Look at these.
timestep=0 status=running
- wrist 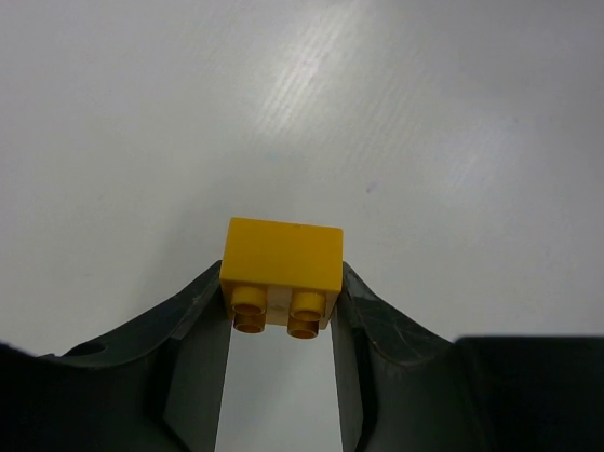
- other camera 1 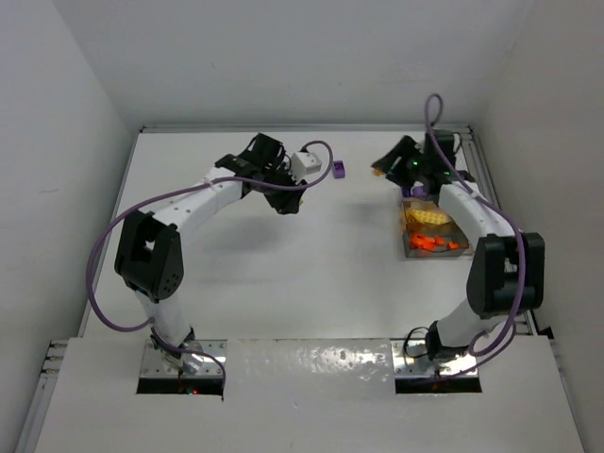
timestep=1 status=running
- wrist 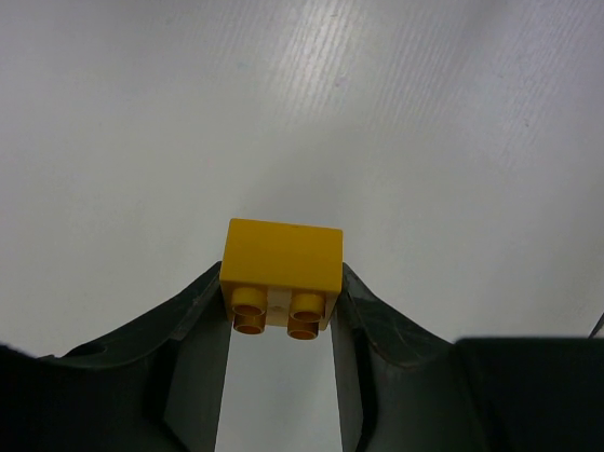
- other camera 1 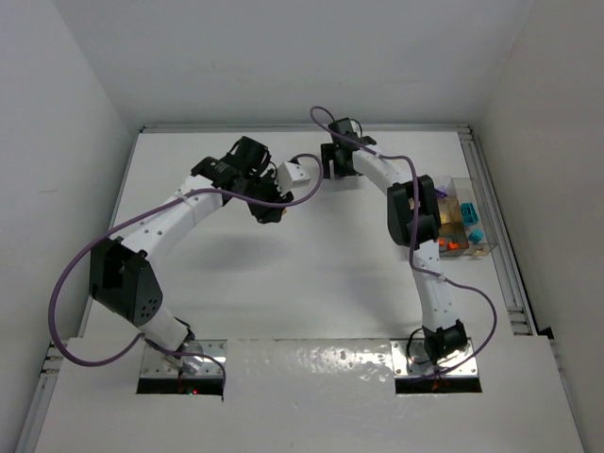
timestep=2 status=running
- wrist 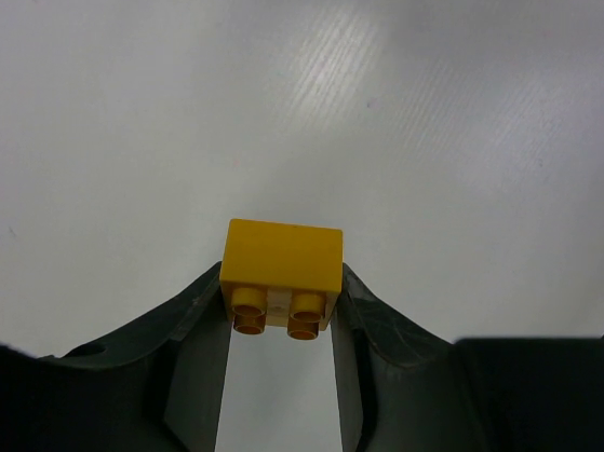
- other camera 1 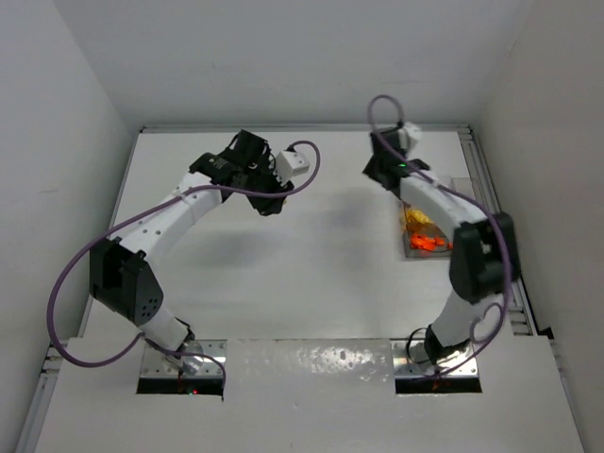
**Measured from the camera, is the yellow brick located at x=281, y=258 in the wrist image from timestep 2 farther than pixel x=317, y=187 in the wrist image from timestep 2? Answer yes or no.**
no

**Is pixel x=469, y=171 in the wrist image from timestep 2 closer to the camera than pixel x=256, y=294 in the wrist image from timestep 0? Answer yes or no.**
no

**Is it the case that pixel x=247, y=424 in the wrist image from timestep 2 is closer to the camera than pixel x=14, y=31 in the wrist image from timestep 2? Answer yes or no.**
no

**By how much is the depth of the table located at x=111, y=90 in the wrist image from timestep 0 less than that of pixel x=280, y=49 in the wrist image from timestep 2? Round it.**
5 cm

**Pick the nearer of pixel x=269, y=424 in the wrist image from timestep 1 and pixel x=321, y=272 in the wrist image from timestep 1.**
pixel x=321, y=272 in the wrist image from timestep 1

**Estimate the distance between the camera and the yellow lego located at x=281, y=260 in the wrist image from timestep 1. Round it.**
roughly 11 cm

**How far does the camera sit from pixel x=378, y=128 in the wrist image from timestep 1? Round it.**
roughly 30 cm

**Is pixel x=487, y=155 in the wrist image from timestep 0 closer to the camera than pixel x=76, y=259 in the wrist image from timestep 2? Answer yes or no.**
yes

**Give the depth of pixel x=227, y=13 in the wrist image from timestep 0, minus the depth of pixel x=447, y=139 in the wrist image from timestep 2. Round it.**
-6 cm

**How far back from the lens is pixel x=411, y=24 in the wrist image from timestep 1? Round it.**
roughly 29 cm

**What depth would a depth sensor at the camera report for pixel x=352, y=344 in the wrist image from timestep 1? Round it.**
roughly 8 cm

